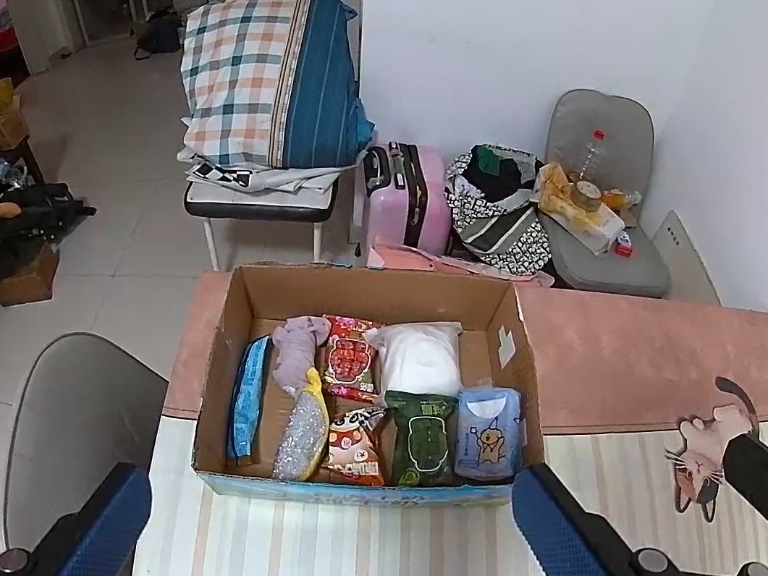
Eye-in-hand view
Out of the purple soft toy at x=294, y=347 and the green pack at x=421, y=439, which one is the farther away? Probably the purple soft toy.
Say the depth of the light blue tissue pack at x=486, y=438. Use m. That's 0.456 m.
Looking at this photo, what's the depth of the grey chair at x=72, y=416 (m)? I'd say 0.461 m.
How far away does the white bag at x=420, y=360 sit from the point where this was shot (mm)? The camera is 502 mm from the white bag at x=420, y=360.
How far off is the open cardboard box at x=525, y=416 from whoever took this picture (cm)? It's 44.5 cm away.
